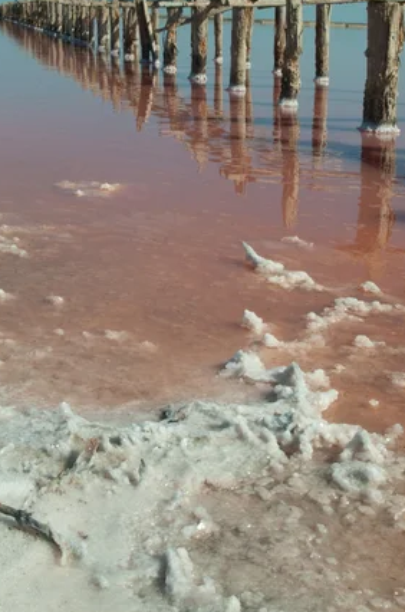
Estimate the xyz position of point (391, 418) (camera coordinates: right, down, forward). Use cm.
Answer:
(72, 43, 290)

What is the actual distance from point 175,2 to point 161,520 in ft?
57.4

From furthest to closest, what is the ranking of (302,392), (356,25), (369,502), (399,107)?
(356,25), (399,107), (302,392), (369,502)

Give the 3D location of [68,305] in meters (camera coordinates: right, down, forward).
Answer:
(-0.70, 0.00, 3.92)

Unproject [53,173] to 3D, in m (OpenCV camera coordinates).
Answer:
(-1.45, -1.29, 7.28)

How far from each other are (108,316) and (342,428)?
1.49 m

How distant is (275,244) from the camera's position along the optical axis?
5.17m

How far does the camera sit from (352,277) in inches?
179

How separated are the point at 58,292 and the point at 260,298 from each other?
3.62 feet

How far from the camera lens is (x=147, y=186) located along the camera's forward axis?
685cm

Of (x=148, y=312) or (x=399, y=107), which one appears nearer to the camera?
(x=148, y=312)

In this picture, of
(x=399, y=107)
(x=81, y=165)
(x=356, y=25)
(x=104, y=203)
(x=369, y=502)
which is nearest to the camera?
(x=369, y=502)

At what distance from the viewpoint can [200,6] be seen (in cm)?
1752

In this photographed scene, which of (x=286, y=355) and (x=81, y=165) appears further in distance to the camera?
(x=81, y=165)

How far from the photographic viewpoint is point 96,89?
15107mm

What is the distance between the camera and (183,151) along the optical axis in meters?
8.67

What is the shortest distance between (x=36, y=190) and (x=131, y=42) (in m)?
17.3

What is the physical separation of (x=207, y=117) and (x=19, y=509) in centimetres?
1022

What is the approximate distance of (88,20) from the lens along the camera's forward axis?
96.0ft

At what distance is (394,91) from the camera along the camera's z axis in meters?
9.87

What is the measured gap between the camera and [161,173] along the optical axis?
7437 mm

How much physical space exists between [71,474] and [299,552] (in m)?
0.72

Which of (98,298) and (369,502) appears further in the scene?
(98,298)
